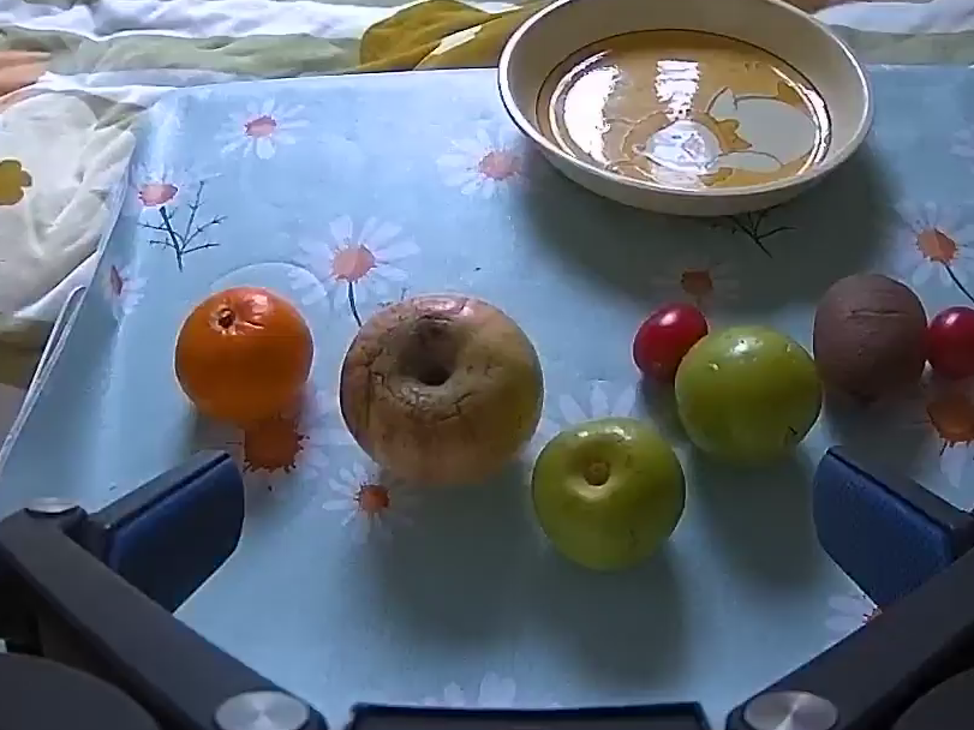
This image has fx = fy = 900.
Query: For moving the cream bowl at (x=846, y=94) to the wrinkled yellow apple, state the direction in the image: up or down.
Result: down
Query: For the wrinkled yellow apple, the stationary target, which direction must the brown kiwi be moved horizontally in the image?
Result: left
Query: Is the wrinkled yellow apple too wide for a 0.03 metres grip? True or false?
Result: true
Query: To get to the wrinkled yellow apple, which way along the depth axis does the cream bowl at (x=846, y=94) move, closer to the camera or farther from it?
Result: closer
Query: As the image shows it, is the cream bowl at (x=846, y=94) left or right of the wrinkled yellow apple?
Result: right
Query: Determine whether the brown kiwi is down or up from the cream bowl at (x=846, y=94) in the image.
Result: down
